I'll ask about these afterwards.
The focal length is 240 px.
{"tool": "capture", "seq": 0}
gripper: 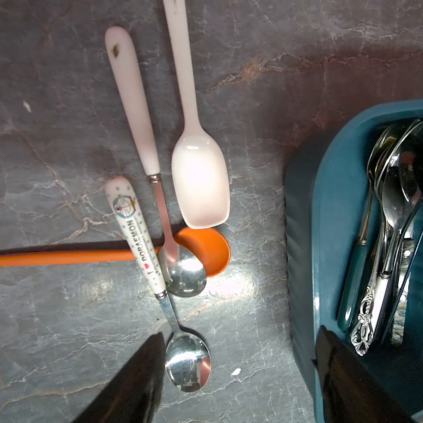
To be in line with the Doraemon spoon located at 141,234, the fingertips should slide 65 mm left.
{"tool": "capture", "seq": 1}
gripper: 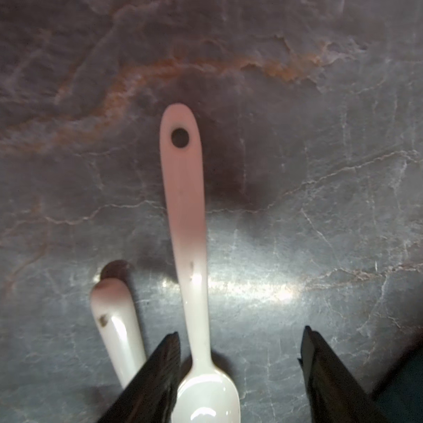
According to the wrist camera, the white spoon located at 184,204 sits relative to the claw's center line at 49 mm up.
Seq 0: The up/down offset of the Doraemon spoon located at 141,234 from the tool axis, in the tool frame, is 6 mm up.
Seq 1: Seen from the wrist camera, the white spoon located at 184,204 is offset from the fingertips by 22 mm left.
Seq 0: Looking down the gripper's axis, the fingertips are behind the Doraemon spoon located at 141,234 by 68 mm.
